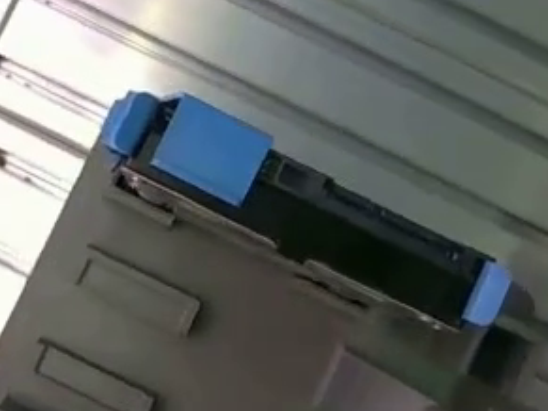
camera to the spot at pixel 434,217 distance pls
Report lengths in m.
Around 0.369 m.
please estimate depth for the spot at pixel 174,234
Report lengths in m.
Approximately 0.340 m.
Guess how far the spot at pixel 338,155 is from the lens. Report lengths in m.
Estimated at 0.363 m.
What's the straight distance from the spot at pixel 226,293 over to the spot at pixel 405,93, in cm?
That's roughly 12.8 cm.
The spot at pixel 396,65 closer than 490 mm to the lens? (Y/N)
Y
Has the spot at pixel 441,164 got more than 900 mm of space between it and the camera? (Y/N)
N
